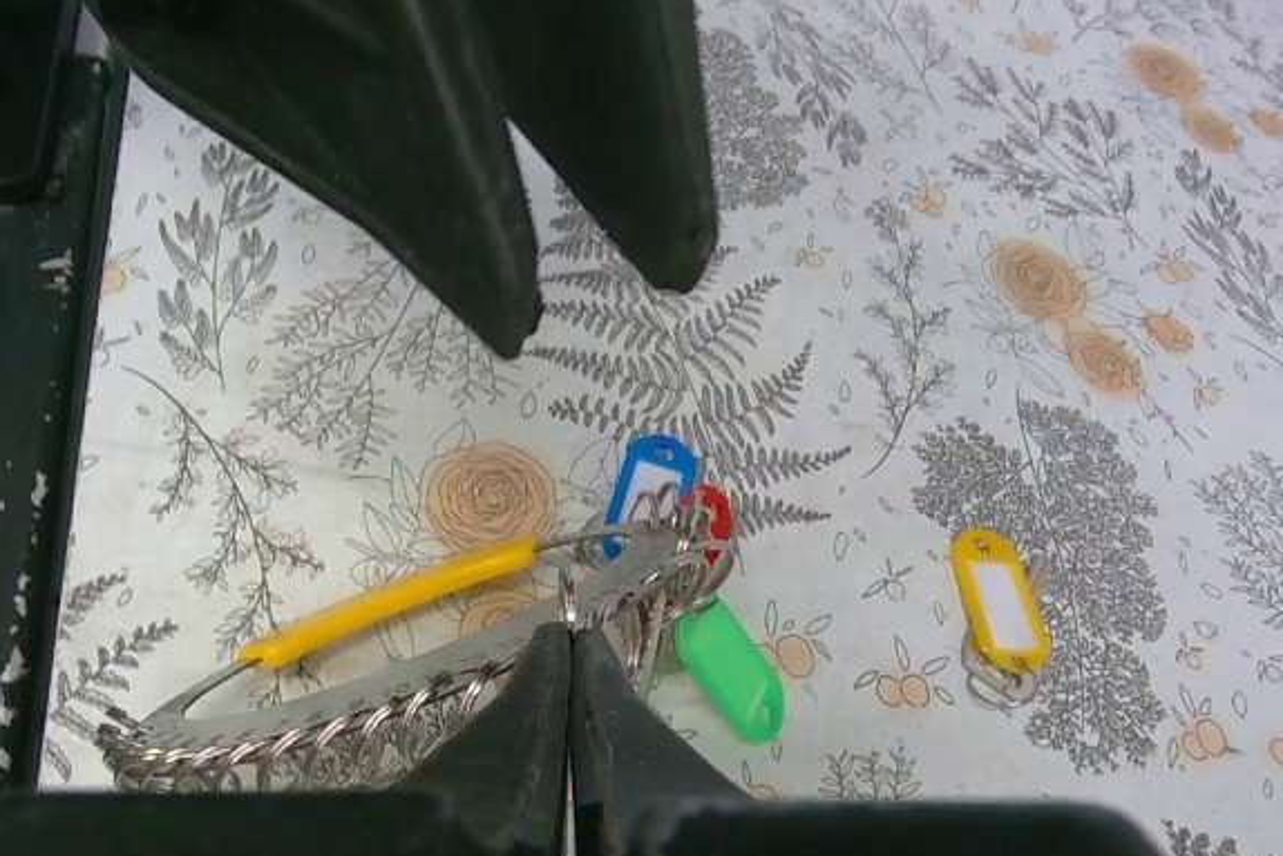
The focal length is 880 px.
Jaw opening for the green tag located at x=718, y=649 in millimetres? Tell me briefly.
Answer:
I'd put it at 19 mm.
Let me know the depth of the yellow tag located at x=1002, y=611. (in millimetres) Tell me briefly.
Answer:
The depth is 262 mm.
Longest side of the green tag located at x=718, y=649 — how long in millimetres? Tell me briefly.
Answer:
That's around 40 mm.
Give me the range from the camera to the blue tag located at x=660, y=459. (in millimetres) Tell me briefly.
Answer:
258 mm or so.
